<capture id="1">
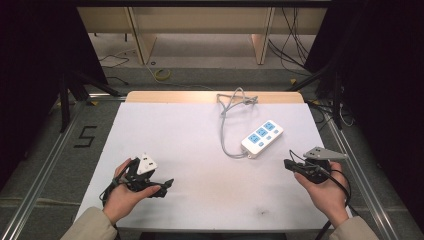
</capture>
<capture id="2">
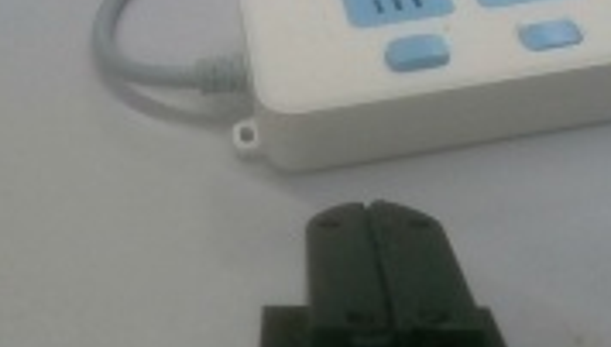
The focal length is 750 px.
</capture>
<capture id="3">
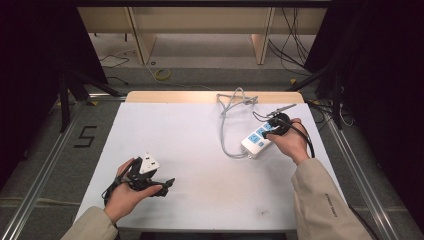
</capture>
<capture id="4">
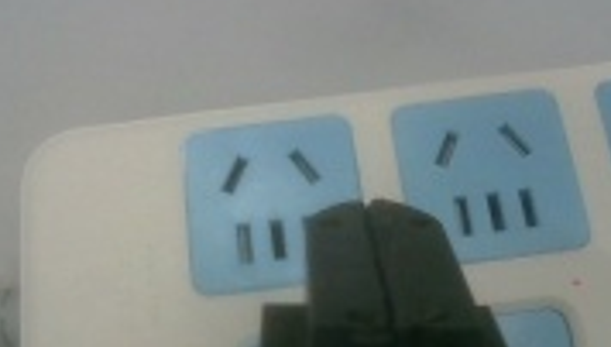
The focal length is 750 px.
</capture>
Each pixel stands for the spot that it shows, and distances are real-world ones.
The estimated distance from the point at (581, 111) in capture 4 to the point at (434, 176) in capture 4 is 3.4 cm.
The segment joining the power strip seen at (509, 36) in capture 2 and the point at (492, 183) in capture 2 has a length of 4.6 cm.
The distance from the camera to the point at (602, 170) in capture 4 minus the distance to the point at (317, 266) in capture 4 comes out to 5.4 cm.
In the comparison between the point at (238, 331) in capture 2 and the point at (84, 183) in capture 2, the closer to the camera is the point at (238, 331) in capture 2.
